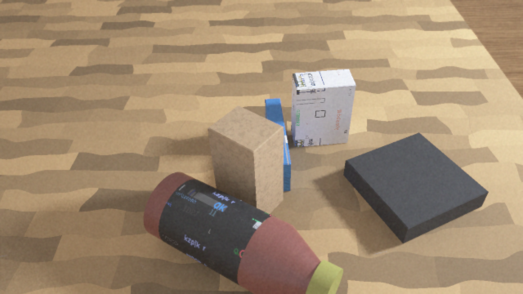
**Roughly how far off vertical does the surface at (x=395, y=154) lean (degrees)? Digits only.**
90

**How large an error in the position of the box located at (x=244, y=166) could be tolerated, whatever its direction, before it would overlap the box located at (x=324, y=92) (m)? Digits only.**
0.061

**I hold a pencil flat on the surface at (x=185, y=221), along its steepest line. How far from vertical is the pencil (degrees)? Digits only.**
49

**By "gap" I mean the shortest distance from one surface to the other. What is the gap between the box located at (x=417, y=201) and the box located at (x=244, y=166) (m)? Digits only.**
0.062

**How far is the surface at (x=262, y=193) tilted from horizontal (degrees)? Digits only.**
90

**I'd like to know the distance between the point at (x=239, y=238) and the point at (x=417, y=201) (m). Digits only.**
0.150

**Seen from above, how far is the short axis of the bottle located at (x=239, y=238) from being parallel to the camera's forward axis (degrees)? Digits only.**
32

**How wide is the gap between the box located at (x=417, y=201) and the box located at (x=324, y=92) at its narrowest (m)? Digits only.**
0.035

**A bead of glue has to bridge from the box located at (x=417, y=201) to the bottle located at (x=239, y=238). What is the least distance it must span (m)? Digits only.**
0.068

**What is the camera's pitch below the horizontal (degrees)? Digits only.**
43

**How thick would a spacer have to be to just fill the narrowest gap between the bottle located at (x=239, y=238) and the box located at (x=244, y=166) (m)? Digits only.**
0.007

